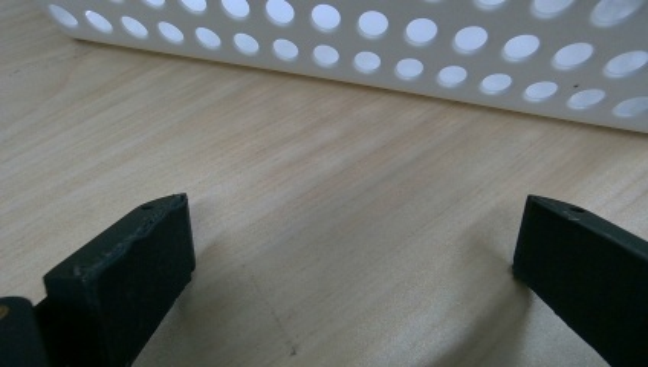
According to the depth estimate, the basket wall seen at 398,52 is 10.5 centimetres from the camera.
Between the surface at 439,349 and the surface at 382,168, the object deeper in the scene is the surface at 382,168.
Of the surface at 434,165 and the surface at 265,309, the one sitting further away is the surface at 434,165.
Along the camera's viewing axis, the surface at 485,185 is 10.9 centimetres out.
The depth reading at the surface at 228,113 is 12.1 centimetres.
